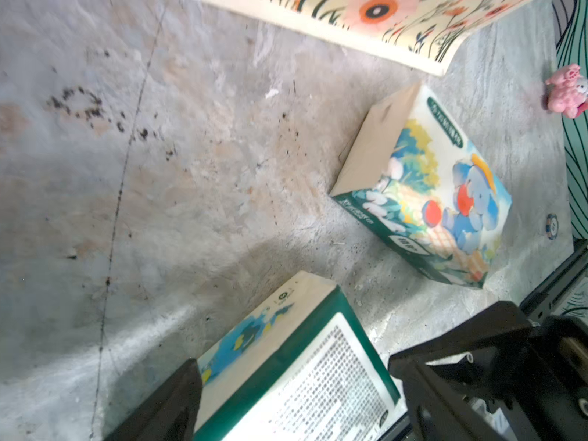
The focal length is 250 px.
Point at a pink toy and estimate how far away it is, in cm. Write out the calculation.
Position in the image: (566, 93)
Edge pixels: (555, 72), (579, 116)
Size in the image = √((579 − 555)² + (116 − 72)²) = 50 px
Actual size ≈ 7.2 cm
Depth = focal length × actual size ÷ size in the image = 250 × 7.2 ÷ 50 = 36.0 cm
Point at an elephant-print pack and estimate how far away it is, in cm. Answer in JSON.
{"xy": [424, 190], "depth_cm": 16.9}
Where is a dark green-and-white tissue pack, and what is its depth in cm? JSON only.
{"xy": [298, 366], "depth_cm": 12.7}
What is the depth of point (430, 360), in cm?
15.3
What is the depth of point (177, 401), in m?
0.08
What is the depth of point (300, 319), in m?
0.13
